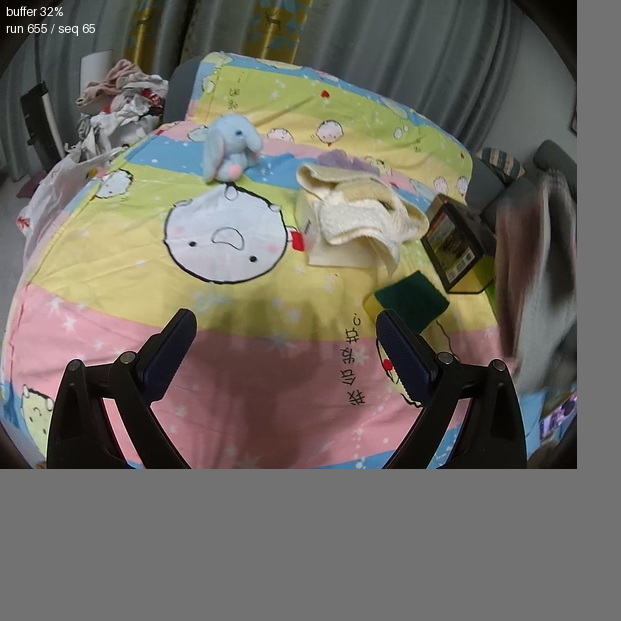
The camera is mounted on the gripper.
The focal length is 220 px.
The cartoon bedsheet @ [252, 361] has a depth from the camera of 15.9 centimetres.
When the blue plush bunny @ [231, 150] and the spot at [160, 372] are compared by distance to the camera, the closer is the spot at [160, 372].
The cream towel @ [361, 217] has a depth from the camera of 18.9 centimetres.
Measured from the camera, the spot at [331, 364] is 17.0 centimetres away.
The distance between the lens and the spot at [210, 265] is 21.2 centimetres.
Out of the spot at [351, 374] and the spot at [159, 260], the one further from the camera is the spot at [159, 260].
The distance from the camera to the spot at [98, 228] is 19.0 centimetres.
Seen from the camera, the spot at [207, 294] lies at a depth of 19.0 centimetres.
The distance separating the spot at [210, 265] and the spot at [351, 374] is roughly 16.8 centimetres.
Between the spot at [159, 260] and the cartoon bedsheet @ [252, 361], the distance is 13.1 centimetres.
